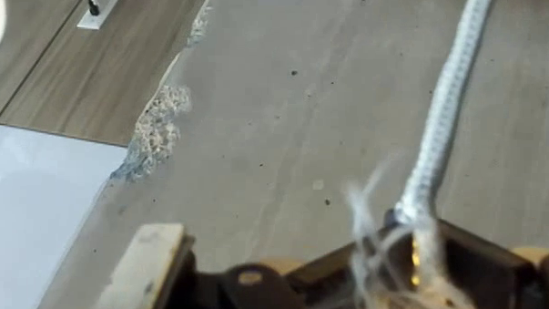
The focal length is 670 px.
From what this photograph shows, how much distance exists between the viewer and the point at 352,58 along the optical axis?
0.826 meters

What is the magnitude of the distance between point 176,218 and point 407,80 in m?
0.313

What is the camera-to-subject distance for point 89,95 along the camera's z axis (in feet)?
6.016

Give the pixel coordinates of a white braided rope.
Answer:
[466,58]

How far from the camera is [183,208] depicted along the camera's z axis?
0.771 m

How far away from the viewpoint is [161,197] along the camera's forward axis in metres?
0.790

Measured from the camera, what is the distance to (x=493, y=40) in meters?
0.784

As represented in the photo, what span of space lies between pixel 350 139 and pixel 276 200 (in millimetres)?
110

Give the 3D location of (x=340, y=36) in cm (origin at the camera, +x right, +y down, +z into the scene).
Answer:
(8.4, -14.9, 85.2)

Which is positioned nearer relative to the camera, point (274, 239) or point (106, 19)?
point (274, 239)

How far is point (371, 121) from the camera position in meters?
0.765

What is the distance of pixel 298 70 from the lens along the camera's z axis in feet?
2.756

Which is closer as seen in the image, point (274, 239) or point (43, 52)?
point (274, 239)

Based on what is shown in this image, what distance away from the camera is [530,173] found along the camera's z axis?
0.674 metres

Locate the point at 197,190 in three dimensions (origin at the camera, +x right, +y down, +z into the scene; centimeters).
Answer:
(-9.0, 4.2, 77.9)

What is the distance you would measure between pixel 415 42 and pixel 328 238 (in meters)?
0.278

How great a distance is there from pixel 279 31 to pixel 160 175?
0.251 m

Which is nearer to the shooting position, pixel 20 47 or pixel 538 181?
pixel 538 181
